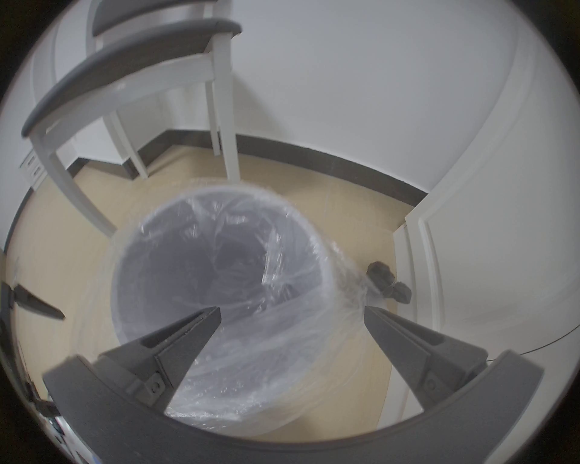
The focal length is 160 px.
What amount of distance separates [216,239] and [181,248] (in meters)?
0.048

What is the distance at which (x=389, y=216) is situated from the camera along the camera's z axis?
0.531 m

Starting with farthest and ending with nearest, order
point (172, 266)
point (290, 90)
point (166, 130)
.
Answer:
point (166, 130)
point (290, 90)
point (172, 266)

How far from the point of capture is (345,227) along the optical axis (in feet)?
1.547

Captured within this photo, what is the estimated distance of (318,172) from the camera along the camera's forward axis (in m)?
0.596

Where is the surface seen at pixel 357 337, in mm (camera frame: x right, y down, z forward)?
(161, 251, 312)

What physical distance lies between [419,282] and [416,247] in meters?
0.095

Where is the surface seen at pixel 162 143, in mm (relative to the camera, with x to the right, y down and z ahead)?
(-606, -423, 550)

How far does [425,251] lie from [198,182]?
0.749 metres

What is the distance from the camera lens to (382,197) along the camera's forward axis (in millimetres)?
581

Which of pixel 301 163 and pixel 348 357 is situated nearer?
pixel 348 357

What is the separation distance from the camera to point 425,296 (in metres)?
0.262

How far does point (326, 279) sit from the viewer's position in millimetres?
135

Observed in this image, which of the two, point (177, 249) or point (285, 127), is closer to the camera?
point (177, 249)

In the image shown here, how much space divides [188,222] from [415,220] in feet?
1.689

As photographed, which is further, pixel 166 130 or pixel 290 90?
pixel 166 130

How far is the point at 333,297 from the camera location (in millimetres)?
127

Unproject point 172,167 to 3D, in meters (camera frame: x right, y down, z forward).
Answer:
(-0.523, -0.290, 0.563)

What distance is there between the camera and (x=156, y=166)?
1.829ft

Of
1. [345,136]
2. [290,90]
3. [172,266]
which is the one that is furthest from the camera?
[345,136]

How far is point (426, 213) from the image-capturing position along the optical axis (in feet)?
1.074

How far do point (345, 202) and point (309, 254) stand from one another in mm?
432

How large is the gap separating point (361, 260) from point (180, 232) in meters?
0.429
